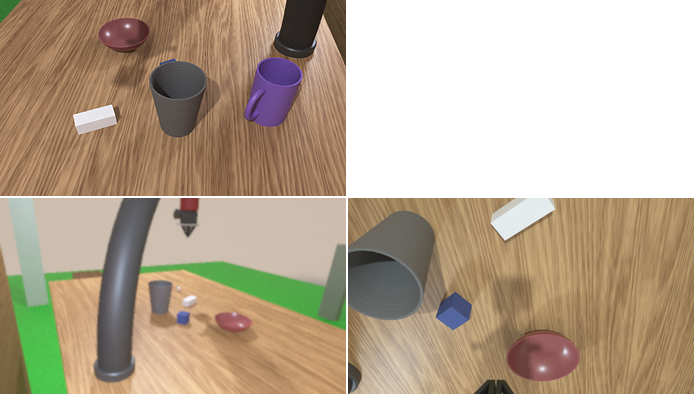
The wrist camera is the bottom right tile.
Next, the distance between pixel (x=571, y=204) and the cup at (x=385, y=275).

23.3 cm.

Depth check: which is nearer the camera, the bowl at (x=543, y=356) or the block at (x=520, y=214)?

The block.

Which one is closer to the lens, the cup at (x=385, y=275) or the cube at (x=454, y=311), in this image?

The cup.

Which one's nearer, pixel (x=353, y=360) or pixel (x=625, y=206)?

Pixel (x=625, y=206).

